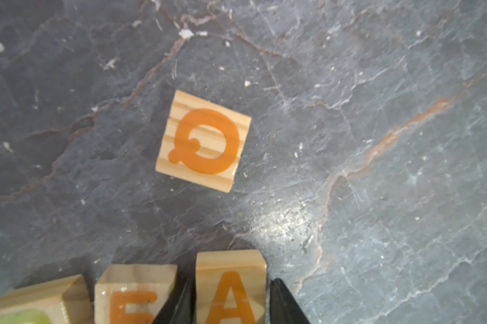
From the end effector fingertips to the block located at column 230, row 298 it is 11 mm.
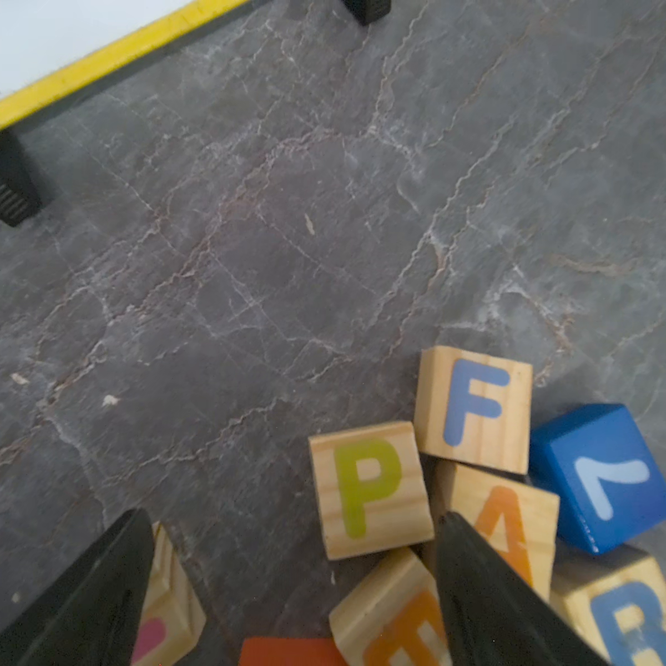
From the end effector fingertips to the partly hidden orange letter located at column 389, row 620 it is 35 mm.
